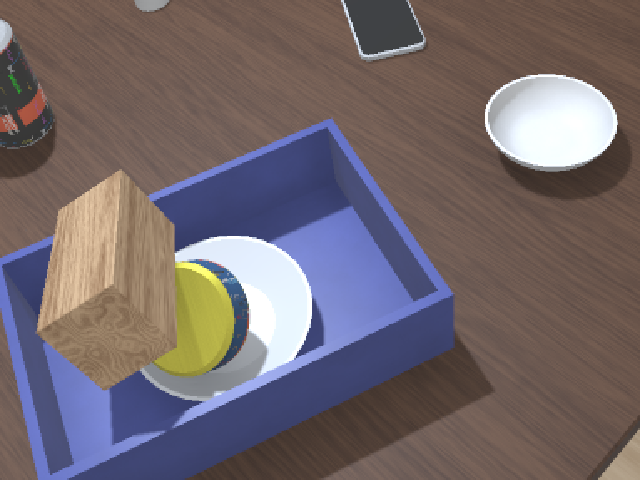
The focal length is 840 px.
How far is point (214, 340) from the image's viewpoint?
0.620m

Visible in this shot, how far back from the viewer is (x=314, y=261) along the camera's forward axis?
2.346 ft

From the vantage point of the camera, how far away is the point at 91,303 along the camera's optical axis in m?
0.526

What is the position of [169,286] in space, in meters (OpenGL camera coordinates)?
(-0.106, -0.033, -0.597)

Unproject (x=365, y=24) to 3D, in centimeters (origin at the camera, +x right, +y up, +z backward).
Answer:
(4.8, 23.0, -88.0)

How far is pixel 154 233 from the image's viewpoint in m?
0.624

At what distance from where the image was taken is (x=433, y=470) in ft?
1.985

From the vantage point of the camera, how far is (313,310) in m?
0.688

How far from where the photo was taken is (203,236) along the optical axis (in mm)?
740

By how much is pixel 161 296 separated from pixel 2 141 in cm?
36.1

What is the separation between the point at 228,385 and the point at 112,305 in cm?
14.4

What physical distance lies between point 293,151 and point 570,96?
26.7 cm

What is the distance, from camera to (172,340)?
1.826 ft

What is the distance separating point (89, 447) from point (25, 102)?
0.349m
